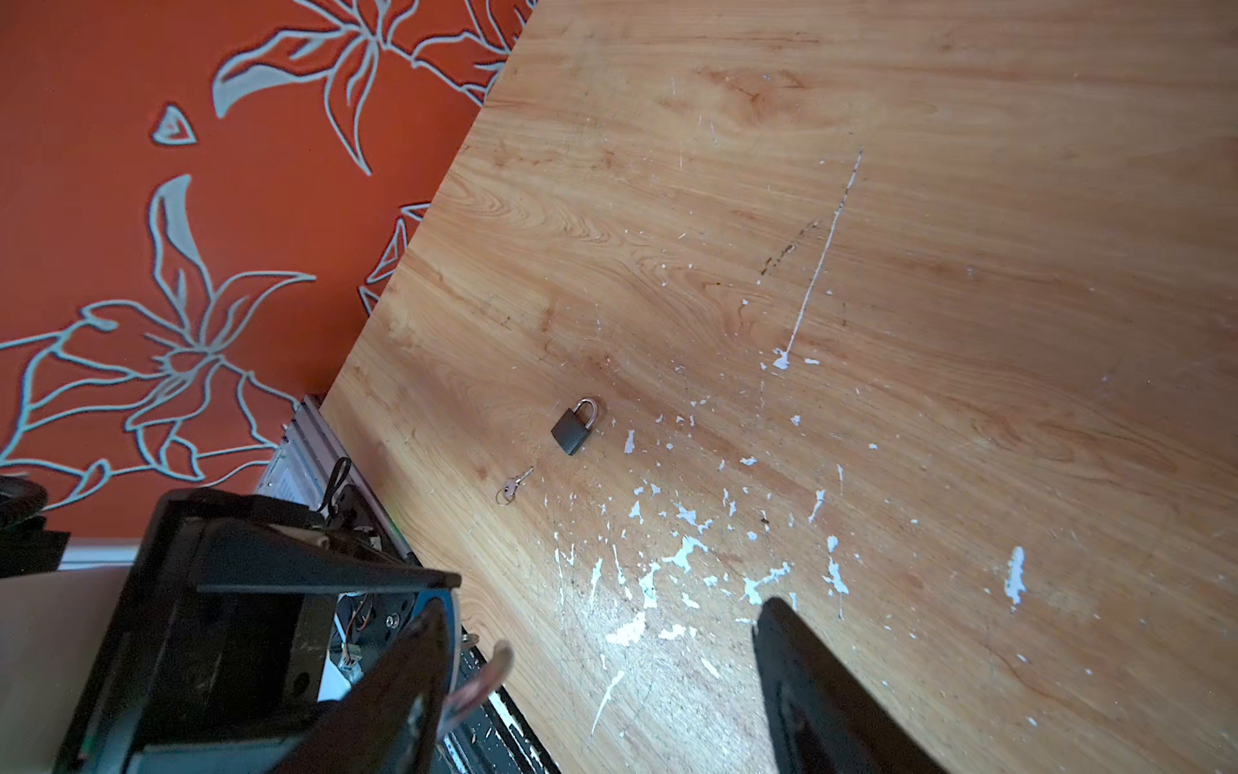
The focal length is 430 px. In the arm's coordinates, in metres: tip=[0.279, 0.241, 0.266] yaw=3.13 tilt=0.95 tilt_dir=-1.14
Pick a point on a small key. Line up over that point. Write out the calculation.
Small key: at (505, 495)
Spot straight below the gripper: (785, 571)
Error right in the image ≈ -0.258 m
Error up in the image ≈ 0.061 m
Image right, in the arm's axes = (cos(yaw), sin(yaw)) = (cos(3.13), sin(3.13)) = (-1.000, 0.012)
Image up, in the arm's axes = (-sin(yaw), cos(yaw)) = (-0.012, -1.000)
Move = error right * image right + error up * image up = -0.258 * (-1.000, 0.012) + 0.061 * (-0.012, -1.000) = (0.257, -0.064) m
New position = tip + move = (0.279, 0.241) + (0.257, -0.064) = (0.536, 0.177) m
Distance to move = sqrt(0.257^2 + (-0.064)^2) = 0.265 m
Lined up to begin with (within 0.02 m)? 0.265 >= 0.02, so no
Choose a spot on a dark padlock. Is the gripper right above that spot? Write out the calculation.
Dark padlock: at (569, 431)
Spot straight below the gripper: (785, 571)
Error right in the image ≈ -0.173 m
Error up in the image ≈ 0.110 m
Image right, in the arm's axes = (cos(yaw), sin(yaw)) = (cos(3.13), sin(3.13)) = (-1.000, 0.012)
Image up, in the arm's axes = (-sin(yaw), cos(yaw)) = (-0.012, -1.000)
Move = error right * image right + error up * image up = -0.173 * (-1.000, 0.012) + 0.110 * (-0.012, -1.000) = (0.172, -0.112) m
New position = tip + move = (0.279, 0.241) + (0.172, -0.112) = (0.451, 0.129) m
Distance to move = sqrt(0.172^2 + (-0.112)^2) = 0.205 m
Lined up (within 0.02 m)? 0.205 >= 0.02, so no
